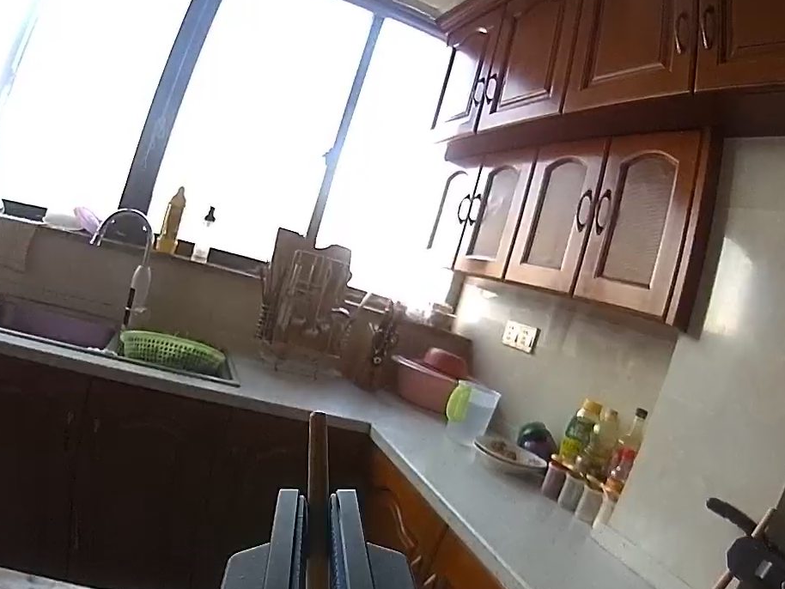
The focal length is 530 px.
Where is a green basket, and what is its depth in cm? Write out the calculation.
Pixel: (169, 351)
Opposite edges: (120, 342), (224, 361)
Size in pixels = √((224 - 120)² + (361 - 342)²) = 106 px
Actual size ≈ 28.2 cm
Depth = focal length × actual size / size in pixels = 530 × 28.2 / 106 = 141.0 cm
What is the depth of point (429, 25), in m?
1.78
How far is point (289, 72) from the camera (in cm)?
177.5
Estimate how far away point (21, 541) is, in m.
1.21
